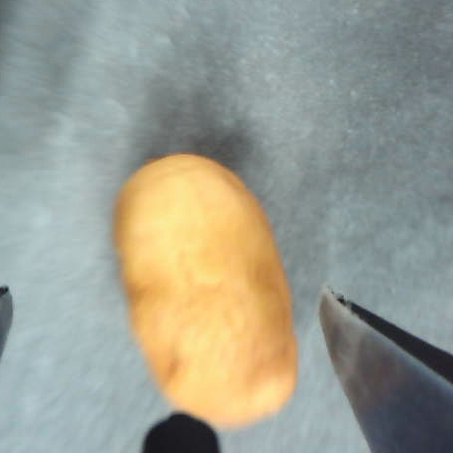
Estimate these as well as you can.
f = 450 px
will need to grip the potato seen at 203,284, how wide is it
No need to be exact.
Answer: 2 inches
